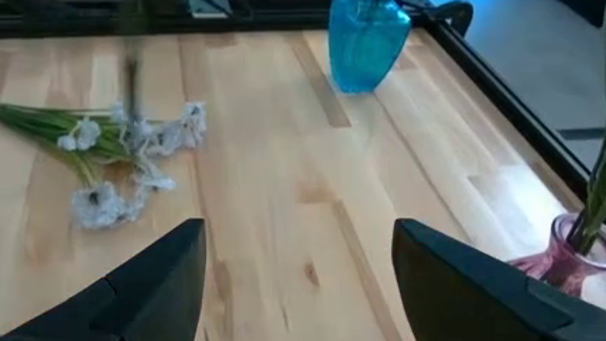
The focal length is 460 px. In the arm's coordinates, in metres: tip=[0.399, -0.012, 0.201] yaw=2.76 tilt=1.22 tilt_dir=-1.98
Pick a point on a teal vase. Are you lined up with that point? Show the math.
Teal vase: pixel (369, 20)
Where the gripper would land if lowered straight down: below the image
Error right in the image ≈ 0.099 m
Error up in the image ≈ 0.376 m
Image right, in the arm's axes = (cos(yaw), sin(yaw)) = (cos(2.76), sin(2.76)) = (-0.928, 0.372)
Image up, in the arm's axes = (-sin(yaw), cos(yaw)) = (-0.372, -0.928)
Move = error right · image right + error up · image up = 0.099 · (-0.928, 0.372) + 0.376 · (-0.372, -0.928) = (-0.232, -0.312) m
Target = tip + move = (0.399, -0.012) + (-0.232, -0.312) = (0.167, -0.324) m
Distance to move = √((-0.232)² + (-0.312)²) = 0.389 m
Lined up (within 0.02 m)? 0.389 ≥ 0.02, so no
